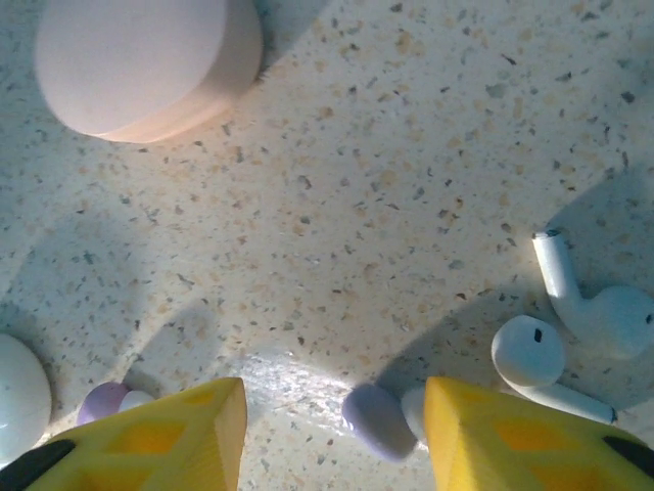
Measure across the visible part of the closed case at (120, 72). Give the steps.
Actual size ≈ 5.8 cm
Edges: (36, 72), (258, 72)
Size in the image = 258 − 36 = 222 px
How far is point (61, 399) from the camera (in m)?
0.15
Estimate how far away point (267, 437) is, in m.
0.12
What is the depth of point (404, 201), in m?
0.10
